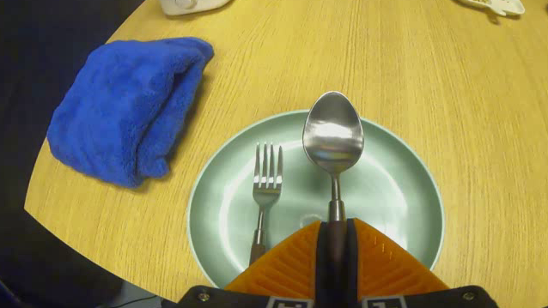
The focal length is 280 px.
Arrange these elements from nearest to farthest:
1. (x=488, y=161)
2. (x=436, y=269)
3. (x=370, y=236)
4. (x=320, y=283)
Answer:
(x=320, y=283)
(x=370, y=236)
(x=436, y=269)
(x=488, y=161)

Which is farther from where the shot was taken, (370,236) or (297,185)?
(297,185)

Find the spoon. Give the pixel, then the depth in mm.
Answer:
(333, 134), 167 mm

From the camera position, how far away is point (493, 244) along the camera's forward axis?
0.599 feet

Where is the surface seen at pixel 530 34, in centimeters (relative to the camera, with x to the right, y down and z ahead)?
(41.9, -21.4, 26.6)

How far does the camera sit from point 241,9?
0.36 metres

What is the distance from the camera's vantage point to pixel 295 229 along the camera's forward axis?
22.3 centimetres

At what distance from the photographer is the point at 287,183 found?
9.39 inches

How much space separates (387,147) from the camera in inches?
8.74

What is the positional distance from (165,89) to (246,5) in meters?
0.23

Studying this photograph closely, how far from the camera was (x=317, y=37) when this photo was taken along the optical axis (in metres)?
0.32

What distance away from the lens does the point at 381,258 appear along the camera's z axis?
10.5 centimetres

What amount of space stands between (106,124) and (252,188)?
5.84 inches

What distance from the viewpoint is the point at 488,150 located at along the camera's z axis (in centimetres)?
22.0

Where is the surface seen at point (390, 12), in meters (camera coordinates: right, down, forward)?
(0.160, -0.233, 0.322)

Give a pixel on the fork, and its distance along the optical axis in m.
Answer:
(265, 190), 0.236 m

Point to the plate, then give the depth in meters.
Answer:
(407, 181), 0.214 meters

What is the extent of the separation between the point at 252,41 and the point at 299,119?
0.16 m

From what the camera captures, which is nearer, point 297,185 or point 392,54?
point 297,185

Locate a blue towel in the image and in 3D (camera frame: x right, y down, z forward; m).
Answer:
[128, 108], at (-0.133, -0.038, 0.219)

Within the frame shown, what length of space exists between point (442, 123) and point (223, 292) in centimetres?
26.6
